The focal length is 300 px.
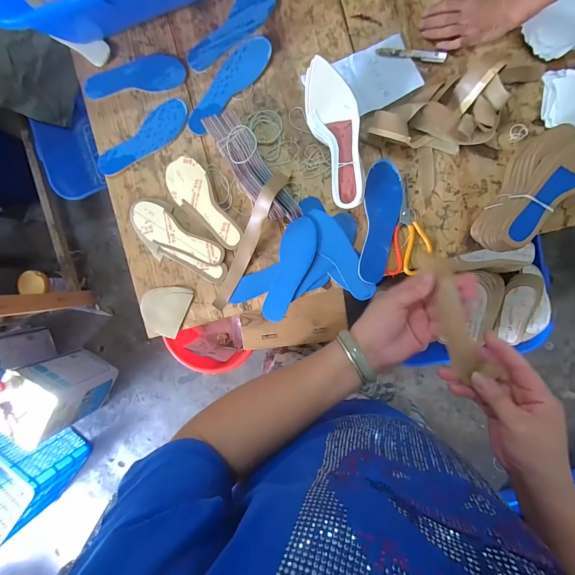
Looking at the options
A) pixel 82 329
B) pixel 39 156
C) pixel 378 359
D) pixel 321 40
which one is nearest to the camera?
pixel 378 359

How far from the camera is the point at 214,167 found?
655 mm

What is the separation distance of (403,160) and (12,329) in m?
1.943

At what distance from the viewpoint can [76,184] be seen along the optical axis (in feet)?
4.647

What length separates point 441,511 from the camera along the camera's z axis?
0.212 m

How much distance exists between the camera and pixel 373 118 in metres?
0.574

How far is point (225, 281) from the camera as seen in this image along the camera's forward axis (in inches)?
25.86

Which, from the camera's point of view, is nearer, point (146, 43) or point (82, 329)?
point (146, 43)

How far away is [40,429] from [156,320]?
3.041 feet

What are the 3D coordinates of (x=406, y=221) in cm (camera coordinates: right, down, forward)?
(24.0, -13.2, 59.8)

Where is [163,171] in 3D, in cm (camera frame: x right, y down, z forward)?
(-28.0, -26.3, 67.0)

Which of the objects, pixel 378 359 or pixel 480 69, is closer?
pixel 378 359

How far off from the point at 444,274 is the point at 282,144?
45.7 cm

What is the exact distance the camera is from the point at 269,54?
2.049 ft

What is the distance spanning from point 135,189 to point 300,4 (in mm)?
529

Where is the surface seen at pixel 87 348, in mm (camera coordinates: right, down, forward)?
(-1032, 315, 1526)

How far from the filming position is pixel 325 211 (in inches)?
24.44

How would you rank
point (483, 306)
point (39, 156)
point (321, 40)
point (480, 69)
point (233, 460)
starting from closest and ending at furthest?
point (233, 460) → point (480, 69) → point (321, 40) → point (483, 306) → point (39, 156)

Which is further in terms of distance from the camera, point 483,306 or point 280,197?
point 483,306

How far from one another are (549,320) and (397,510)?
1.217m

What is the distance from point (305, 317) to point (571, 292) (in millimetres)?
1166

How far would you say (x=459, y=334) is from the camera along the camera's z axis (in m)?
0.331

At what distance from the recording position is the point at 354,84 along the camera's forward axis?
0.611 m
